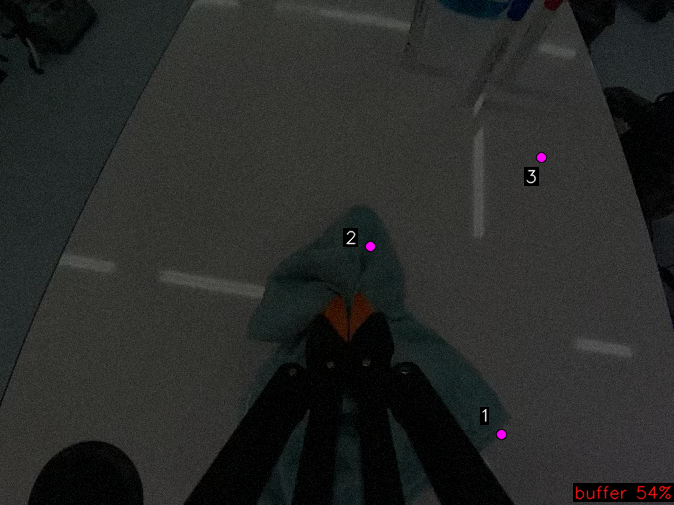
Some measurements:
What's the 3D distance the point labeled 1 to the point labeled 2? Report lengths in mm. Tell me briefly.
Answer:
It comes to 188 millimetres.
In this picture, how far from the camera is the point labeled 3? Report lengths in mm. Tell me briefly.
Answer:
I'd estimate 296 millimetres.
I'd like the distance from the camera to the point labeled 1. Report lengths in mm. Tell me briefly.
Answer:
203 millimetres or so.
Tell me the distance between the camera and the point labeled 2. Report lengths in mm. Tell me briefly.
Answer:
It's 209 millimetres away.
